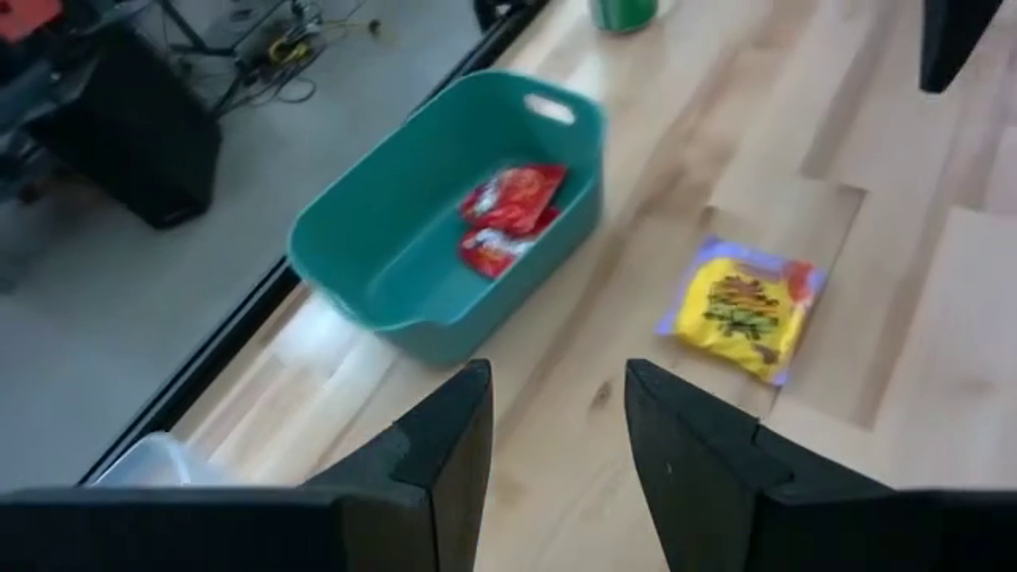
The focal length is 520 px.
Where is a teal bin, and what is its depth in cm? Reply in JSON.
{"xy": [398, 239], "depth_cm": 40.9}
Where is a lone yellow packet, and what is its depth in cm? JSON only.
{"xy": [744, 310], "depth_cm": 28.9}
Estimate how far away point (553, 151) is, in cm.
39.4
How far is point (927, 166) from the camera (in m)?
0.322
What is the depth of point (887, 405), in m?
0.256
